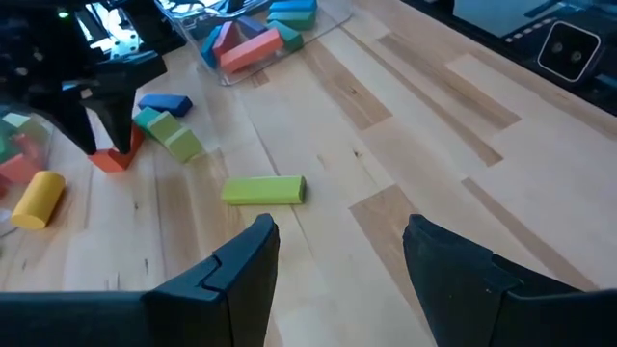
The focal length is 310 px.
[request] Which is closer to where the photo was taken from, pixel (x=285, y=296) or pixel (x=484, y=67)?
[reply] Pixel (x=285, y=296)
[request] Which one is closer to the lens, pixel (x=554, y=33) or pixel (x=22, y=189), in this image?
[reply] Pixel (x=554, y=33)
[request] how far away is pixel (x=285, y=296) from pixel (x=554, y=33)
[cm]
[reply] 31.9cm
[request] What distance is there between pixel (x=32, y=192) and pixel (x=484, y=67) (cm)?
[reply] 50.1cm
[request] Is pixel (x=56, y=66) in front of pixel (x=32, y=192), as seen from the camera?
[reply] Yep
[request] Is pixel (x=71, y=246) more distant from the camera than 60cm?
[reply] Nope
